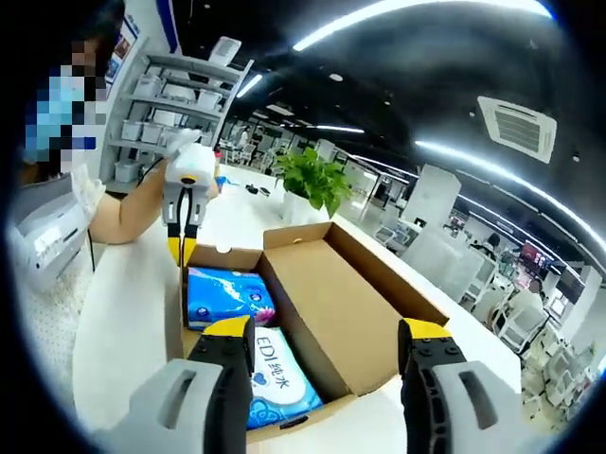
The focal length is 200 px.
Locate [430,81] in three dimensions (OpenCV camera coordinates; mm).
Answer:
(1367, -1838, 1637)

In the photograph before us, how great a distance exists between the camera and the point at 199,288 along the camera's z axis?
24.4 cm

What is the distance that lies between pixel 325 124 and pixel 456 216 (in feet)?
13.78

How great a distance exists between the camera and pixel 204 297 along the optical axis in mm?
235

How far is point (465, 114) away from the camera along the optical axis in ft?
5.86

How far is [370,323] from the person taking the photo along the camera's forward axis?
25.0 cm

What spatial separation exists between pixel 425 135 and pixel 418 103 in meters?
0.97

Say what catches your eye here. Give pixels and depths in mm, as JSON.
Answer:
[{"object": "potted plant", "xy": [312, 180], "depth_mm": 770}, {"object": "wipes pack", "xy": [275, 374], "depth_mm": 176}, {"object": "box", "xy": [350, 303], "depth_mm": 282}, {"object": "tissue pack", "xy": [228, 294], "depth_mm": 262}]

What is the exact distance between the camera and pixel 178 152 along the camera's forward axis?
201 mm

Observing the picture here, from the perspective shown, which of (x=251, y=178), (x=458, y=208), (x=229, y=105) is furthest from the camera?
(x=458, y=208)

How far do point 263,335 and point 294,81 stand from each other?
426.7 cm

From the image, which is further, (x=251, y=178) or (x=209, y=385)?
(x=251, y=178)

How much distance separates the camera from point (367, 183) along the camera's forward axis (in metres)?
4.57

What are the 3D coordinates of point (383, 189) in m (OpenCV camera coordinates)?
(1.556, -0.995, 4.541)

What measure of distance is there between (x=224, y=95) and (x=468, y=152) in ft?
13.26

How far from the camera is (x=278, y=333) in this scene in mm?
247

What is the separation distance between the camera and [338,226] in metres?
0.41

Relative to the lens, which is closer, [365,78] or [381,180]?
[365,78]
